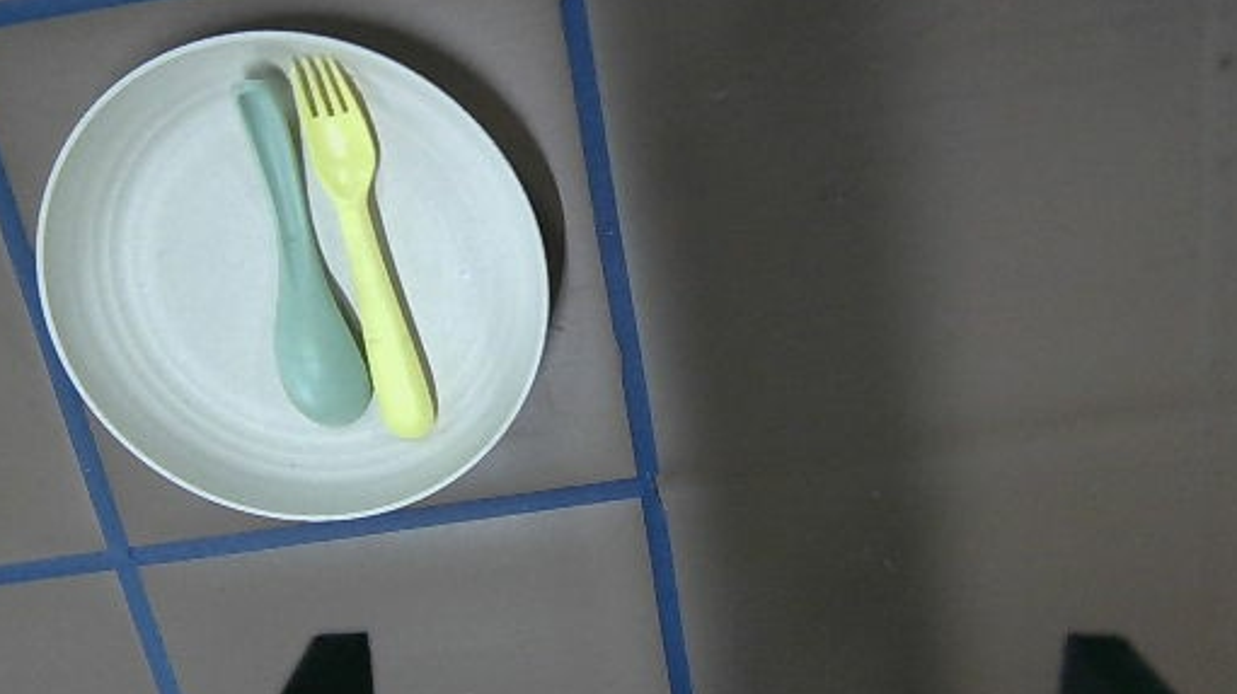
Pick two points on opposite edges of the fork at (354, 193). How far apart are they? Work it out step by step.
True size ≈ 16.0 cm
Edges: (316, 58), (422, 435)
Apparent size = √((422 - 316)² + (435 - 58)²) = 392 px
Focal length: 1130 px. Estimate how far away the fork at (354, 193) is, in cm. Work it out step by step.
Distance = focal length · true size / apparent size = 1130 · 16.0 / 392 = 46.1 cm
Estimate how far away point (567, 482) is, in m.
0.50
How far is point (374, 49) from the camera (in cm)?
43.4
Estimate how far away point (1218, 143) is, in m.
0.45
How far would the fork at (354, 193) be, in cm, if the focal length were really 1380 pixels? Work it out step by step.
Distance = focal length · true size / apparent size = 1380 · 16.0 / 392 = 56.3 cm
